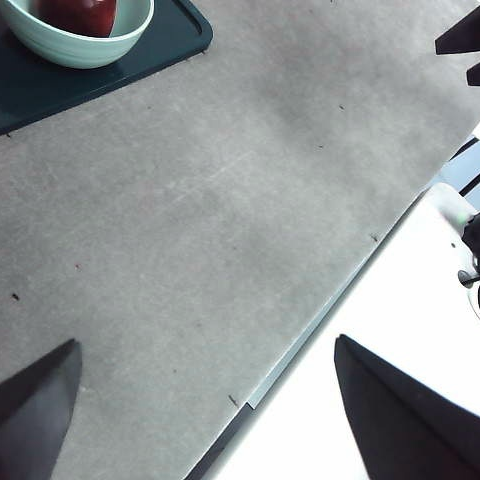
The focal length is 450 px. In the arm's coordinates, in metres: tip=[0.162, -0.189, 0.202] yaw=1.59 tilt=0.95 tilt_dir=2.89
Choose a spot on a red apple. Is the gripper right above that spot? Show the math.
Red apple: at (83, 17)
Where the gripper would land: (104, 441)
Error right in the picture ≈ -0.059 m
Error up in the picture ≈ 0.285 m
Picture right, in the arm's axes = (cos(yaw), sin(yaw)) = (cos(1.59), sin(1.59)) = (-0.019, 1.000)
Picture up, in the arm's axes = (-sin(yaw), cos(yaw)) = (-1.000, -0.019)
Move = error right × picture right + error up × picture up = -0.059 × (-0.019, 1.000) + 0.285 × (-1.000, -0.019) = (-0.284, -0.064) m
Goal = tip + move = (0.162, -0.189) + (-0.284, -0.064) = (-0.122, -0.253) m
Length of the move = √((-0.284)² + (-0.064)²) = 0.291 m
Lined up (within 0.02 m)? 0.291 ≥ 0.02, so no
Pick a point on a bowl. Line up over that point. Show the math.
Bowl: at (67, 49)
Where the gripper would land: (104, 441)
Error right in the picture ≈ -0.064 m
Error up in the picture ≈ 0.250 m
Picture right, in the arm's axes = (cos(yaw), sin(yaw)) = (cos(1.59), sin(1.59)) = (-0.019, 1.000)
Picture up, in the arm's axes = (-sin(yaw), cos(yaw)) = (-1.000, -0.019)
Move = error right × picture right + error up × picture up = -0.064 × (-0.019, 1.000) + 0.250 × (-1.000, -0.019) = (-0.249, -0.069) m
Goal = tip + move = (0.162, -0.189) + (-0.249, -0.069) = (-0.087, -0.258) m
Length of the move = √((-0.249)² + (-0.069)²) = 0.258 m
Already lined up (within 0.02 m)? 0.258 ≥ 0.02, so no
